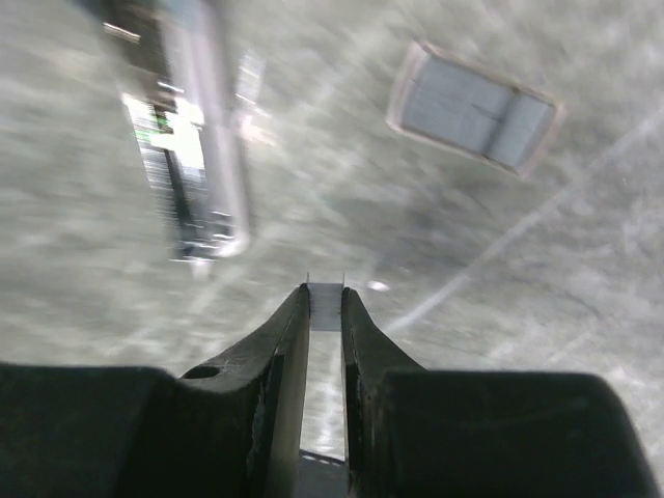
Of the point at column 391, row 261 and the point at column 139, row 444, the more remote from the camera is the point at column 391, row 261.
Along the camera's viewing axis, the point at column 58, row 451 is 3.0 cm out.
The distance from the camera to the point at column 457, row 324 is 21.2 cm.
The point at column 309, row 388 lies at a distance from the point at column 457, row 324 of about 9.3 cm.
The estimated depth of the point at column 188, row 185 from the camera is 17.0 cm.
